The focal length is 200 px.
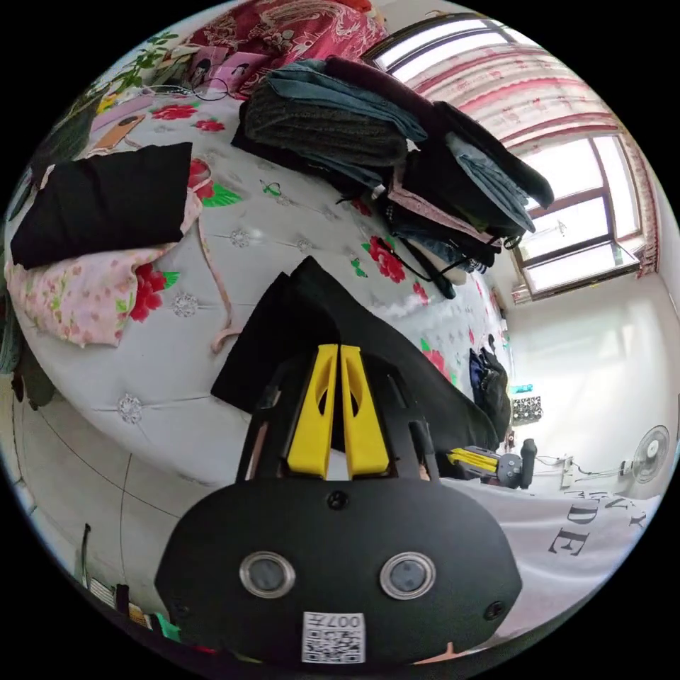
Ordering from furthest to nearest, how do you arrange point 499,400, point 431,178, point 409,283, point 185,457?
point 499,400 → point 409,283 → point 431,178 → point 185,457

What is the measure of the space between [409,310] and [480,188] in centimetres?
44.4

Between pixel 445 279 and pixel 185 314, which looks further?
pixel 445 279

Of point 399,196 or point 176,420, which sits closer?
point 176,420

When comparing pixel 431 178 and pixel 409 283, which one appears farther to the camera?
pixel 409 283

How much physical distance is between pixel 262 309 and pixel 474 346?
1206 mm

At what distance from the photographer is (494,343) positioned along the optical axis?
5.262ft

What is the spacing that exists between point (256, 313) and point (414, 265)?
2.220 ft

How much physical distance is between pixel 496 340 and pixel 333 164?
2.130 metres

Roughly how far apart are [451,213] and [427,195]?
0.331ft

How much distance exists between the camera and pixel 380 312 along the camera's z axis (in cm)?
54.1

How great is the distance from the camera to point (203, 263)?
0.281 m

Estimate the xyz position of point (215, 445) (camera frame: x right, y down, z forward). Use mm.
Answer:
(-189, 151, 241)

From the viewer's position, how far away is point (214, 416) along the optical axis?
0.823ft

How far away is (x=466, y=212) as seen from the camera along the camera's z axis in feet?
1.599

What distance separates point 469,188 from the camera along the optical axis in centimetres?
39.1

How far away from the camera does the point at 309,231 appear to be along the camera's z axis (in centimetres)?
44.5

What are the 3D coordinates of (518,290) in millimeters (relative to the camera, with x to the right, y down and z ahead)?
(2507, -769, 2110)

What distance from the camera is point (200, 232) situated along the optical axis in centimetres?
27.9

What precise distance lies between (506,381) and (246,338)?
1.377 metres

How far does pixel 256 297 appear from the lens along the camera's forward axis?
33.5 centimetres

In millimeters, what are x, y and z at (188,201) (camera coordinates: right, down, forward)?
(-255, -238, 219)

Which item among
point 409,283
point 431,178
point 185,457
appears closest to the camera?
point 185,457
